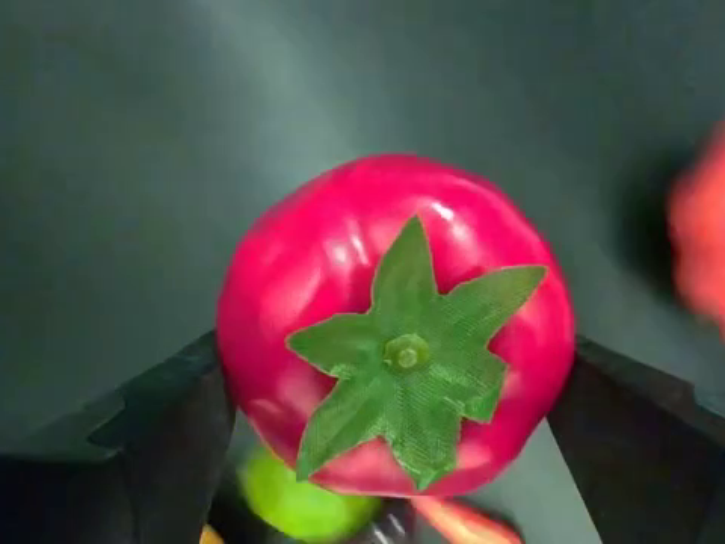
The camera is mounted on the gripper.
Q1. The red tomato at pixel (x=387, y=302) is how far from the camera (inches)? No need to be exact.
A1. approximately 3 inches

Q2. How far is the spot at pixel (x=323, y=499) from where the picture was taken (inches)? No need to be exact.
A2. approximately 8 inches

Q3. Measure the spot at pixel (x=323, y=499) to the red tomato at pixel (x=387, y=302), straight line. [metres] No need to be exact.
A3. approximately 0.15 metres

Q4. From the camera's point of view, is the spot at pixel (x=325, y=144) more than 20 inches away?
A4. no

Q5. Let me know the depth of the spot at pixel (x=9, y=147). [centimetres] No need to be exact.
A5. approximately 25 centimetres

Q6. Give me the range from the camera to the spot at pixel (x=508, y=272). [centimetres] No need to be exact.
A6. approximately 8 centimetres

